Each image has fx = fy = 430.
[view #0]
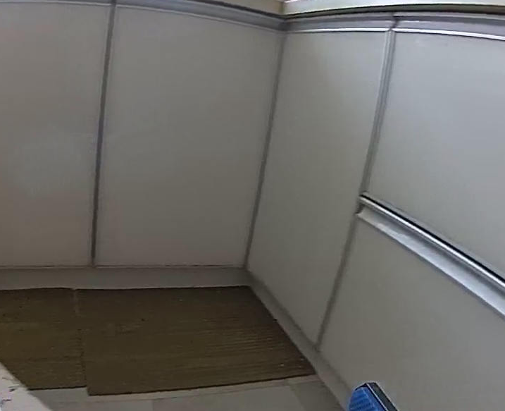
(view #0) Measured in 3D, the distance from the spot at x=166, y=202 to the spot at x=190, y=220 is 81 mm.
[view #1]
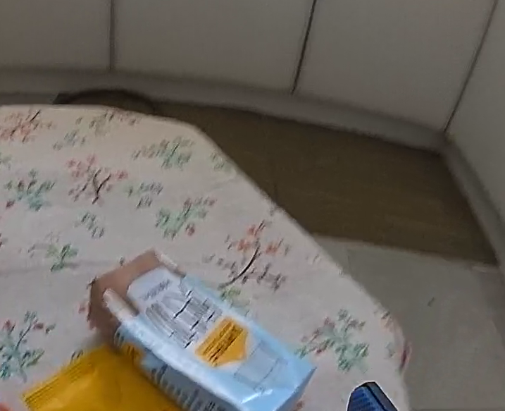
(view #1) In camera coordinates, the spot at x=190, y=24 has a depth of 846 mm.
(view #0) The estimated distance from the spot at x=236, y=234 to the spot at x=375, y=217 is 485 mm.
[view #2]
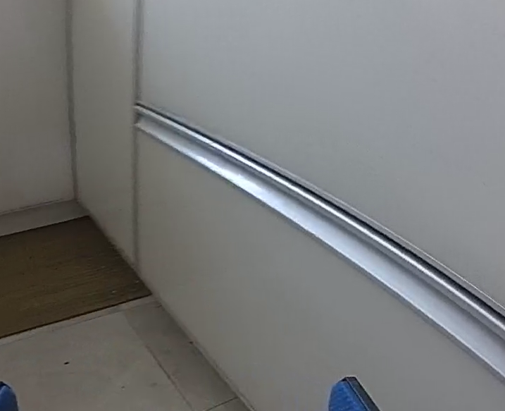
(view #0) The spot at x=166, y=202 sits 1017 mm from the camera.
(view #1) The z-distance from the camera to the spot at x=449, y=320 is 663 mm.
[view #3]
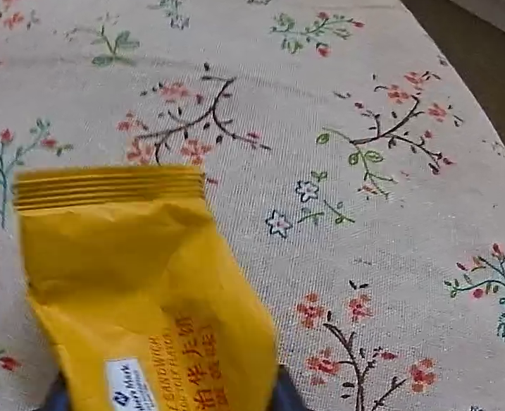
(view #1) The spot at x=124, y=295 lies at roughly 216 mm from the camera.
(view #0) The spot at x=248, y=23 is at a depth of 959 mm.
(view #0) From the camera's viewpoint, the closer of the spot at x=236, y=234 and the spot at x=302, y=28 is the spot at x=302, y=28.
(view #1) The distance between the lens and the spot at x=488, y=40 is 831 mm.
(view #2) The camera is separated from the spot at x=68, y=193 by 1046 mm.
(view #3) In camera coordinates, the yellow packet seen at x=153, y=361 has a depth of 107 mm.
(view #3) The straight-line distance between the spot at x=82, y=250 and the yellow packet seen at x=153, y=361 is 35 mm.
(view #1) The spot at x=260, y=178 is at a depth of 832 mm.
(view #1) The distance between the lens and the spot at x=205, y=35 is 864 mm.
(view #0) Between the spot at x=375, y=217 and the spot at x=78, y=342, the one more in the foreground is the spot at x=375, y=217.
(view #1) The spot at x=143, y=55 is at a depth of 884 mm.
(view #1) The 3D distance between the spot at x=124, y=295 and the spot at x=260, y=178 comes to 629 mm.
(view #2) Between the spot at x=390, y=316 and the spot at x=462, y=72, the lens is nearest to the spot at x=462, y=72.
